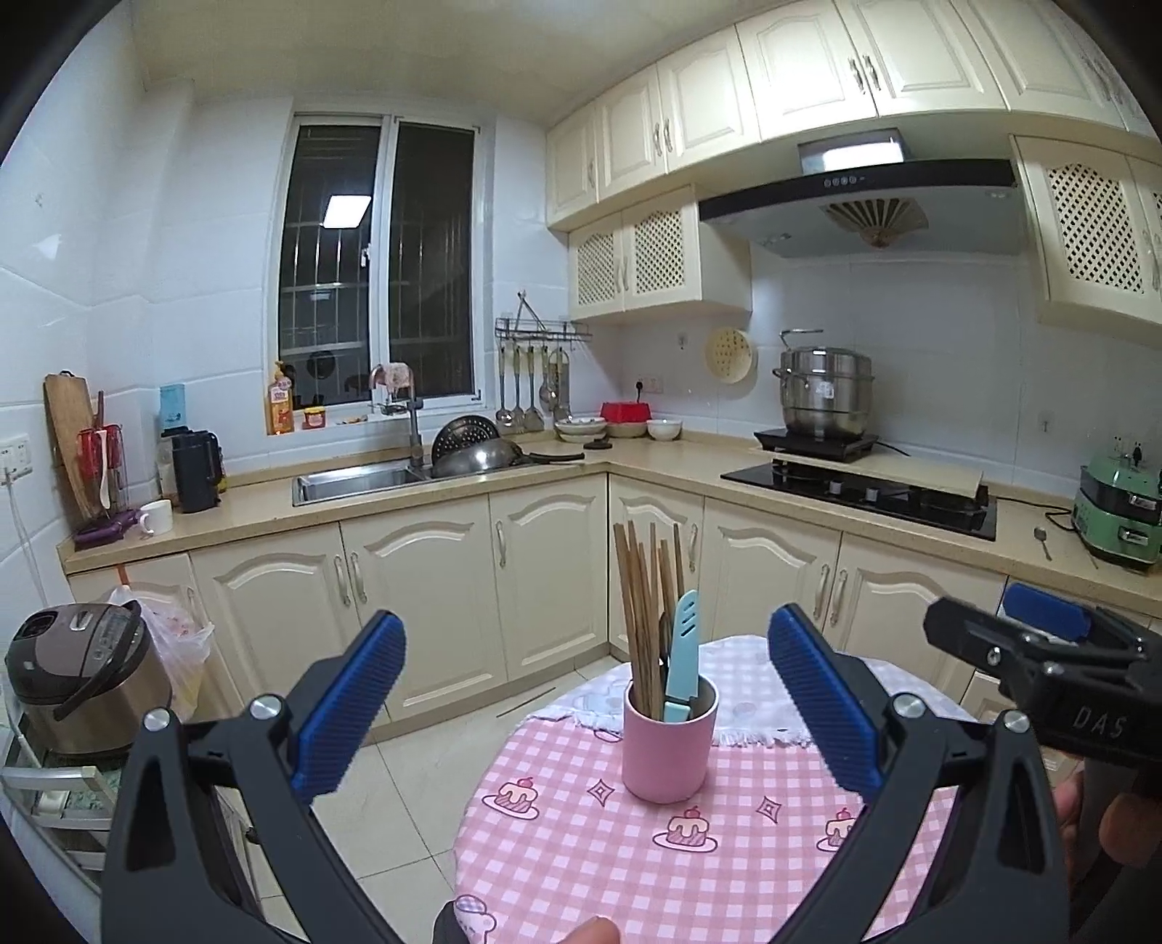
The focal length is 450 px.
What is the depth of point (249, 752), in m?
0.051
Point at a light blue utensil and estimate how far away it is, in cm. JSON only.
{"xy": [683, 647], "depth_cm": 37.5}
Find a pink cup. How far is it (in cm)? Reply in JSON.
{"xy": [663, 758], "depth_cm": 31.9}
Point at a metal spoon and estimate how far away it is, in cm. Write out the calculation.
Location: (534, 421)
Edge pixels: (534, 348), (534, 431)
Span in pixels = 431 - 348 = 83 px
Physical span ≈ 37.0 cm
Depth = focal length · physical span / span in pixels = 450 · 37.0 / 83 = 200.6 cm
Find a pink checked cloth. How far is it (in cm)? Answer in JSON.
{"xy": [554, 847], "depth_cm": 28.6}
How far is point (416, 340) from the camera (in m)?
1.669
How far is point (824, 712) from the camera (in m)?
0.078
